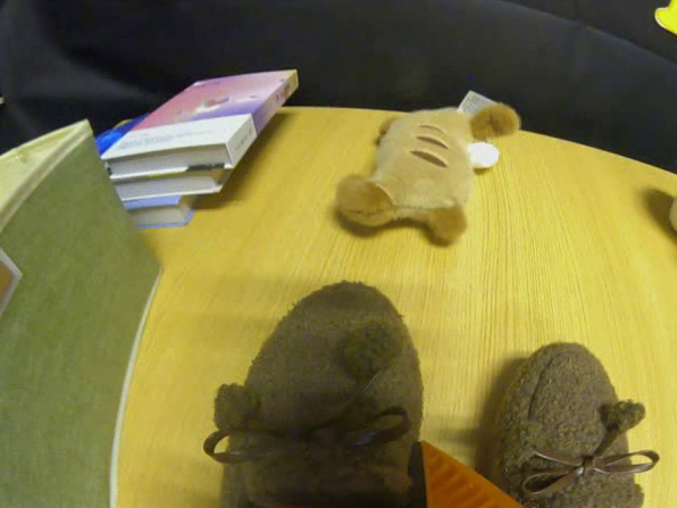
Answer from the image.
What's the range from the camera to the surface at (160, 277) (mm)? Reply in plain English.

It's about 322 mm away.

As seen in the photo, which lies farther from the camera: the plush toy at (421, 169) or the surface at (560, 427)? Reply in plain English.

The plush toy at (421, 169).

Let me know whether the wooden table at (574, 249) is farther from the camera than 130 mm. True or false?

True.

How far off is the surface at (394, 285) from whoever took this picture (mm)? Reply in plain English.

About 299 mm.

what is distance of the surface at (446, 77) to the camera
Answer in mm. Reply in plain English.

Close to 539 mm.

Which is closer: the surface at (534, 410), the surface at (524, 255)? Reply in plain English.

The nearer one is the surface at (534, 410).

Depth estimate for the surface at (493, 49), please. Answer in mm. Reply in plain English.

Somewhere near 475 mm.

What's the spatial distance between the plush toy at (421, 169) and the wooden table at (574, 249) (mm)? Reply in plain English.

About 173 mm.

